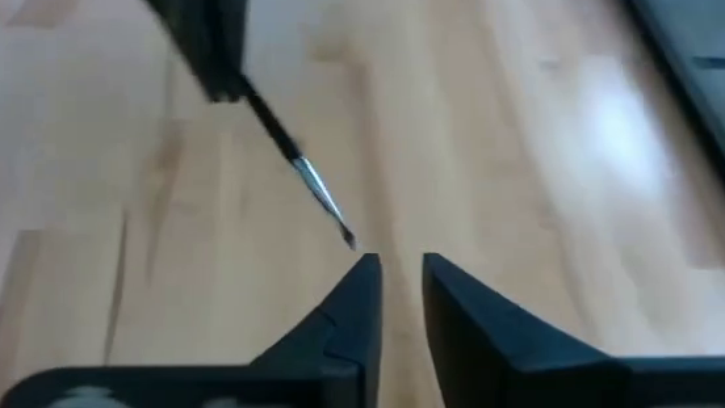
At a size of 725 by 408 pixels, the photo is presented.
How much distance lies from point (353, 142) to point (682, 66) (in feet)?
0.86

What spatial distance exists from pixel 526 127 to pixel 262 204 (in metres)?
0.17

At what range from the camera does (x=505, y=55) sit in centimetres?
30.4

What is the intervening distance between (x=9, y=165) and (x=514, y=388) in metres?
0.25

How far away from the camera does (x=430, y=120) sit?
26.5 cm

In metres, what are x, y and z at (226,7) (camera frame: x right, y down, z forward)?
(-0.057, -0.082, 0.178)

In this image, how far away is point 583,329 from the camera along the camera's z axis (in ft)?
0.71

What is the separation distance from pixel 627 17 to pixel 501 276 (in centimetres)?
27.6

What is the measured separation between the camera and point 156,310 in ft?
0.62

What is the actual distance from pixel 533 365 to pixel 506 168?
0.705ft

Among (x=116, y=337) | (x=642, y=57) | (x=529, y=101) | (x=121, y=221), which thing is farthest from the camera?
(x=642, y=57)

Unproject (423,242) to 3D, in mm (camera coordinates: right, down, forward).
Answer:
(32, 20, 225)

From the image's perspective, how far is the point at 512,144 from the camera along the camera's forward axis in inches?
10.50

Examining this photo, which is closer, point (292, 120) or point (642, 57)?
point (292, 120)

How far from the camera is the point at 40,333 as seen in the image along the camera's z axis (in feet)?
0.58

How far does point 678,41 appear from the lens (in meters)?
0.32

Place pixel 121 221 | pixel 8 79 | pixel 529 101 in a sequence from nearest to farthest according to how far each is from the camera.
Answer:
pixel 121 221
pixel 8 79
pixel 529 101

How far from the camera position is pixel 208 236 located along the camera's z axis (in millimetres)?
207

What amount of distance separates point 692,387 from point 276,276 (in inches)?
7.24

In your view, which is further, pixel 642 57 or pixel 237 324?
pixel 642 57

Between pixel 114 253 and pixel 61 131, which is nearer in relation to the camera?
pixel 114 253

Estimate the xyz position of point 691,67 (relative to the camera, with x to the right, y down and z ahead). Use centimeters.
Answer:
(24.5, -10.2, 31.1)

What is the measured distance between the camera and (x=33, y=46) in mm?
241
